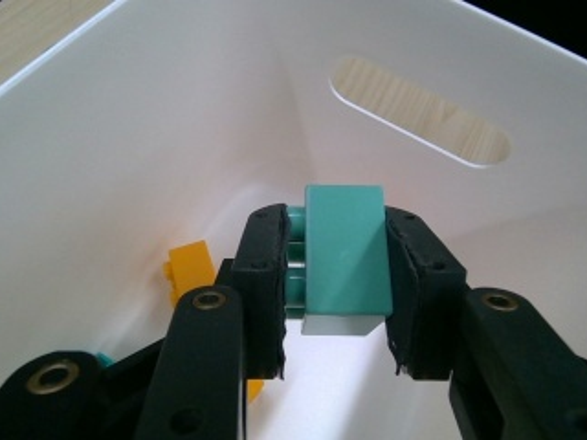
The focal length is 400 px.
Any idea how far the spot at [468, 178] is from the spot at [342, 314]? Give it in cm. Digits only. 12.6
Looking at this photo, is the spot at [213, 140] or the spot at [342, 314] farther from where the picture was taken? spot at [213, 140]
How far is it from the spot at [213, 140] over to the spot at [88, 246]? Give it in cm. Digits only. 7.8
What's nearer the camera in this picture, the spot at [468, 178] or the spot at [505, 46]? spot at [505, 46]
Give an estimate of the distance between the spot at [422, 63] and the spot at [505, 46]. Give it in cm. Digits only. 2.9
